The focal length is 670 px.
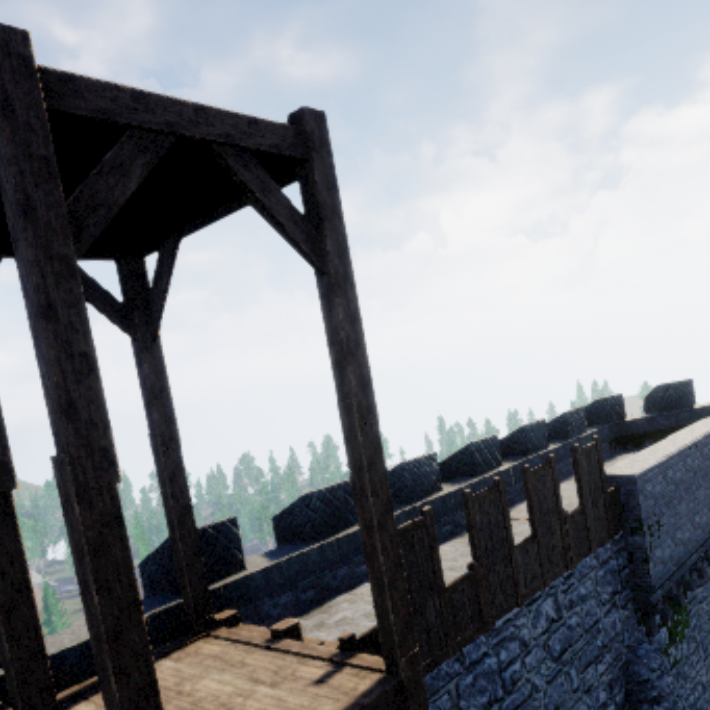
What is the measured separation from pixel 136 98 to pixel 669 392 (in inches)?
906

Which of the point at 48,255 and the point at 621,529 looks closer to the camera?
the point at 48,255

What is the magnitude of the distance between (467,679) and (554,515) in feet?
12.3

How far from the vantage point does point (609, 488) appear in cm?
1432

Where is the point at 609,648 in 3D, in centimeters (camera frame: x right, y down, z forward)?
(526, 610, 1290)

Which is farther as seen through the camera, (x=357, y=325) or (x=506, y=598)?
(x=506, y=598)

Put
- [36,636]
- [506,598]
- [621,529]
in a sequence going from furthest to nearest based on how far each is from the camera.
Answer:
[621,529] > [506,598] > [36,636]

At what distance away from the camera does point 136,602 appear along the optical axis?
485cm

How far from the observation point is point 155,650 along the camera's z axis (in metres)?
9.03

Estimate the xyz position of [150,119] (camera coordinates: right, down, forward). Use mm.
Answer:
(-1649, -1866, 5795)

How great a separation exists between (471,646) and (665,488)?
7.80 metres

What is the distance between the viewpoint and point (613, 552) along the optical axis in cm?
1365

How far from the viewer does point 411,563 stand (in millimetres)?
8882

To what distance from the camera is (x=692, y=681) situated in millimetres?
16004

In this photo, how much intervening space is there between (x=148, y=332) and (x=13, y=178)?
197 inches

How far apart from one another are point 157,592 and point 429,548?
193 inches

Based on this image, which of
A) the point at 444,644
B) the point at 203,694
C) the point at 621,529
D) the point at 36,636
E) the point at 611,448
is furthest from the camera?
the point at 611,448

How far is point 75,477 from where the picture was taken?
473 cm

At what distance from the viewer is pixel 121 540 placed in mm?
4868

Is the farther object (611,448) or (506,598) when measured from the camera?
(611,448)

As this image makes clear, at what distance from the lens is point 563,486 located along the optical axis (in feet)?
62.3

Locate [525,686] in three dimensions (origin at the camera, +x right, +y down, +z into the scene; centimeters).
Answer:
(288, 561, 1051)

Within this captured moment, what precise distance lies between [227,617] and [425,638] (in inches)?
118
